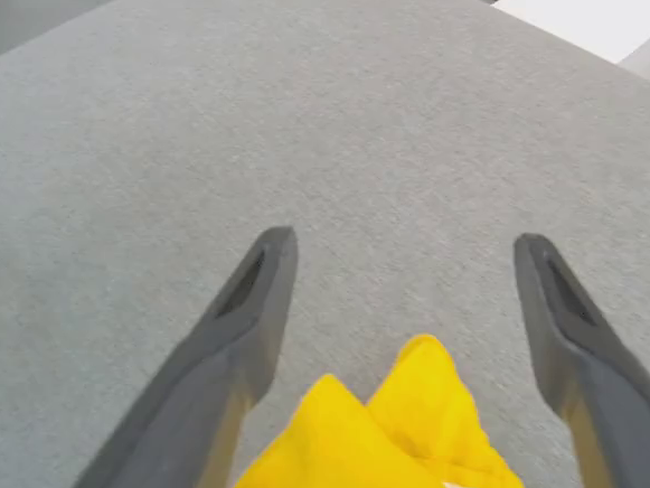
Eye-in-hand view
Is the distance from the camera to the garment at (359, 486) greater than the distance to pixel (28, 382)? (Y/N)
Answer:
N
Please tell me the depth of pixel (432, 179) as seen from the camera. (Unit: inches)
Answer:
Approx. 12.7 in
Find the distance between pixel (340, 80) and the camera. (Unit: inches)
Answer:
Approx. 15.3 in
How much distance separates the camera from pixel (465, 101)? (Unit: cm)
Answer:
Approx. 35.9 cm
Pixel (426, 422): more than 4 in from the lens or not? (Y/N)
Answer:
Y
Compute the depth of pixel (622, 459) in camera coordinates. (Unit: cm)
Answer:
Approx. 6.3 cm
